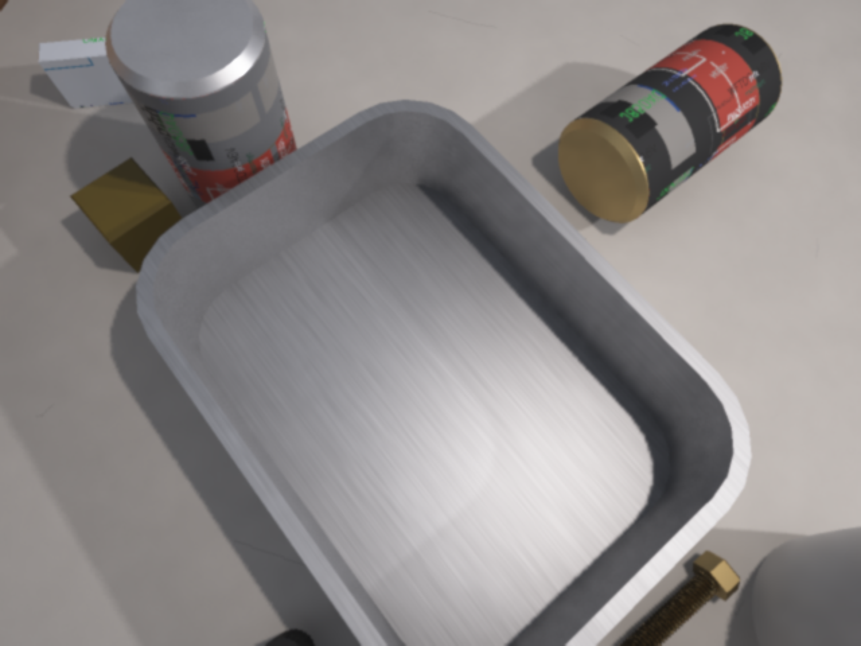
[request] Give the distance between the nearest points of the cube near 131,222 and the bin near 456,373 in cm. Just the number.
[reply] 3.4
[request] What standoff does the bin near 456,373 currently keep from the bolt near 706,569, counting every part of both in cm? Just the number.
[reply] 2.1
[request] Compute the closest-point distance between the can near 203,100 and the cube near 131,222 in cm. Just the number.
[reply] 1.0
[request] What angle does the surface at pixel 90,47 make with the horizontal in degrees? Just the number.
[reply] 1
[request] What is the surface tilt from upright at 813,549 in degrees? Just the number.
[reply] 4
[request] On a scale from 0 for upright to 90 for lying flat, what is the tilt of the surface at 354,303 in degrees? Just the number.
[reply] 90
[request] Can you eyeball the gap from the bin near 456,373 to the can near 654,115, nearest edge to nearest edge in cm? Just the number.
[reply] 5.4
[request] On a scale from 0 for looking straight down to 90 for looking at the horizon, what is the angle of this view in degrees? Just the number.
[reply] 21
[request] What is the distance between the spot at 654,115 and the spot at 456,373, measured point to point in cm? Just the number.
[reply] 17.2
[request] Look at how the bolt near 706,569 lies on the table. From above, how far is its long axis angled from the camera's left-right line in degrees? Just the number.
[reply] 36
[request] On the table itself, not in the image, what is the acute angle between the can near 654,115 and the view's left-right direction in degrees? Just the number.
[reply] 39
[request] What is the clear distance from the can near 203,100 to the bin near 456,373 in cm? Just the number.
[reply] 0.7
